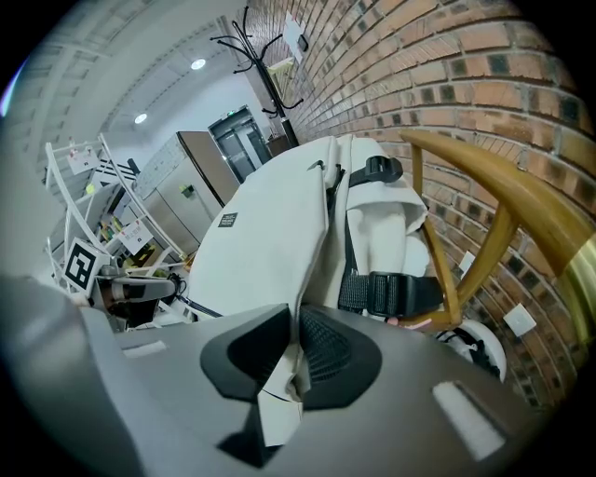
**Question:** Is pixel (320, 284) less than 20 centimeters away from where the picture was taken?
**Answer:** Yes

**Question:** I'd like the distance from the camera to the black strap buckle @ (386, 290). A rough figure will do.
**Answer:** About 8 centimeters

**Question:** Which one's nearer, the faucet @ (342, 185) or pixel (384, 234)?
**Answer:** Not in this picture

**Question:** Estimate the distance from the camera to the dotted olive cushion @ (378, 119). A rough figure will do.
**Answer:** Not in frame

